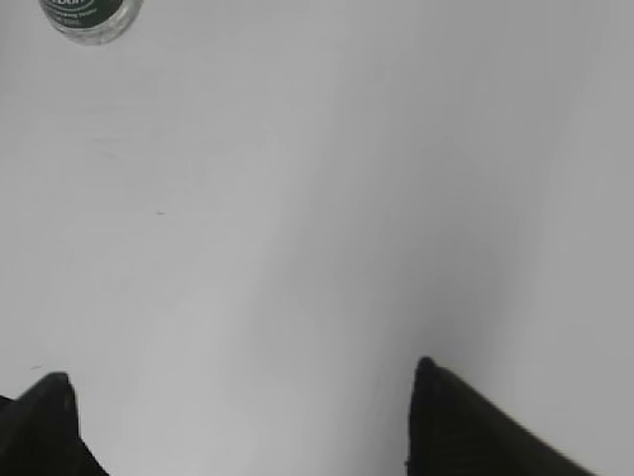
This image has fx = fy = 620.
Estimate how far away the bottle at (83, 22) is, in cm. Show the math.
Real size: about 5.6 cm
Edge pixels: (49, 22), (132, 22)
Size in the image = 132 - 49 = 83 px
Depth = focal length * real size / size in the image = 620 * 5.6 / 83 = 41.8 cm
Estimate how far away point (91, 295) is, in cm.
39.6
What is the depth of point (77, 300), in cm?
39.6
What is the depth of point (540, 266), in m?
0.397
